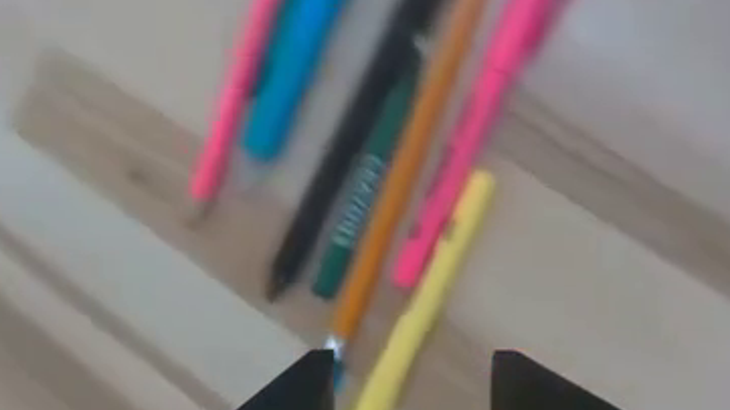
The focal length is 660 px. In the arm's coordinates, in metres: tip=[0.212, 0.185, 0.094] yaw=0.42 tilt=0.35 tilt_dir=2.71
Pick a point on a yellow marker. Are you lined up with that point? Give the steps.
Yellow marker: pixel (407, 348)
Spot straight below the gripper: (464, 287)
Gap right in the picture: about -0.019 m
Gap up in the picture: about -0.020 m
Picture right, in the arm's axes = (cos(yaw), sin(yaw)) = (cos(0.42), sin(0.42)) = (0.913, 0.408)
Picture up, in the arm's axes = (-sin(yaw), cos(yaw)) = (-0.408, 0.913)
Move = gap right * picture right + gap up * picture up = -0.019 * (0.913, 0.408) + (-0.020) * (-0.408, 0.913) = (-0.009, -0.026) m
New position = tip + move = (0.212, 0.185) + (-0.009, -0.026) = (0.203, 0.159) m
Length of the move = sqrt((-0.009)^2 + (-0.026)^2) = 0.028 m
Lined up (within 0.02 m)? 0.028 >= 0.02, so no
